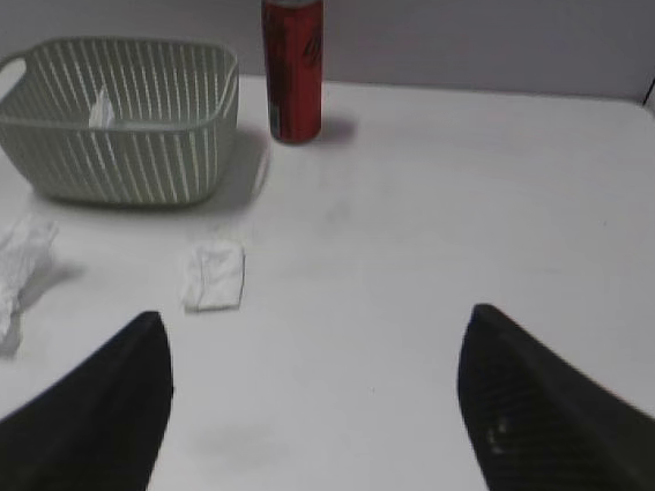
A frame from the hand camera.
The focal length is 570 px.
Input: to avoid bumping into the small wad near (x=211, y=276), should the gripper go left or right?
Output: right
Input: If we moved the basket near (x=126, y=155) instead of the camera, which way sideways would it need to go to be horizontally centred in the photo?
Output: right
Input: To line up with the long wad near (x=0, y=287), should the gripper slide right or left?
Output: left
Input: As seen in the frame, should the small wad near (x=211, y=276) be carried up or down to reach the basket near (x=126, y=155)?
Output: up
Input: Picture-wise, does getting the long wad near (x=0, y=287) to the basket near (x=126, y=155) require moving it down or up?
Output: up
